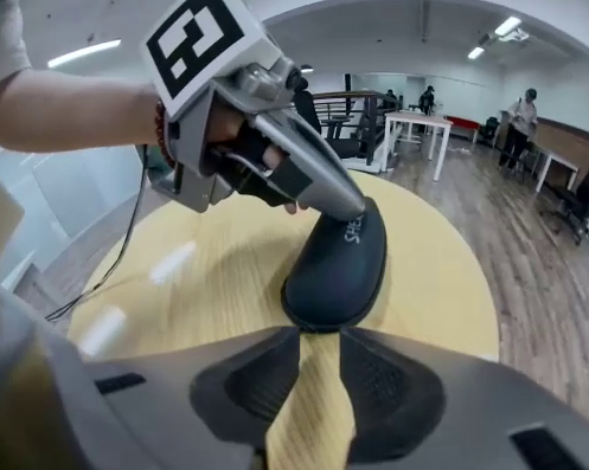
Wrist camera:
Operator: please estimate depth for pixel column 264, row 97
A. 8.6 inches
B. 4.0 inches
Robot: B
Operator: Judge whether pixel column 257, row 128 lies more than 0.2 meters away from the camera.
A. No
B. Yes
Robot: A
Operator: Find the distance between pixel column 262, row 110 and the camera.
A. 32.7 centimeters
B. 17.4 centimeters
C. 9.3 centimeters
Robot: C
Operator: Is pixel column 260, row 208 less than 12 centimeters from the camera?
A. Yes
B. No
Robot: B
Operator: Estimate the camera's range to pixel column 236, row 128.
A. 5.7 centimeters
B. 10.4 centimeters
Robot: B
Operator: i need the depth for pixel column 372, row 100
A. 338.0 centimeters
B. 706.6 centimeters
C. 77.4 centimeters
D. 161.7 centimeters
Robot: D
